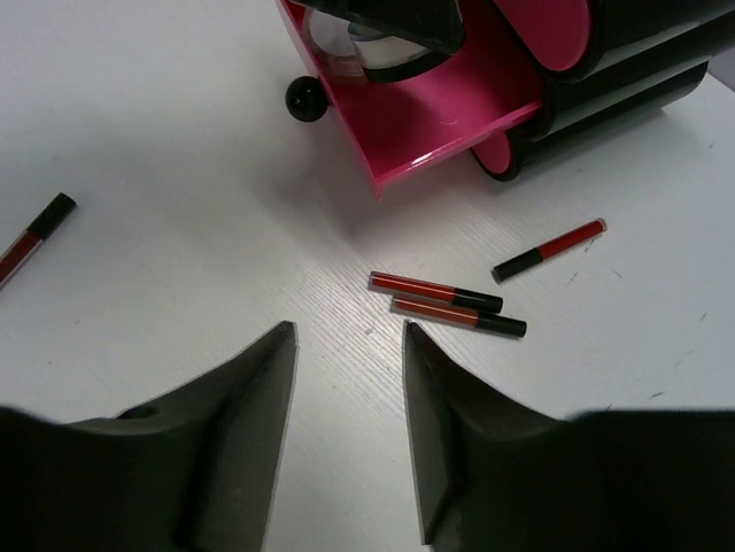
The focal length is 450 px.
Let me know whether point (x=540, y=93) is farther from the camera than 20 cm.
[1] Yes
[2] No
[1] Yes
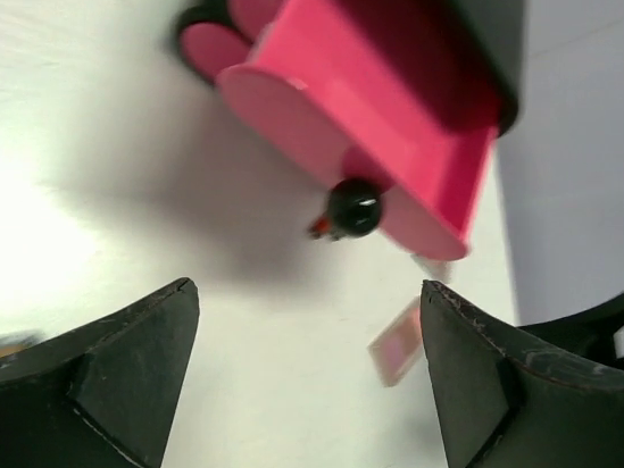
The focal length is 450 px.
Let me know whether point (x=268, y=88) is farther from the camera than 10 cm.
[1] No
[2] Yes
[2] Yes
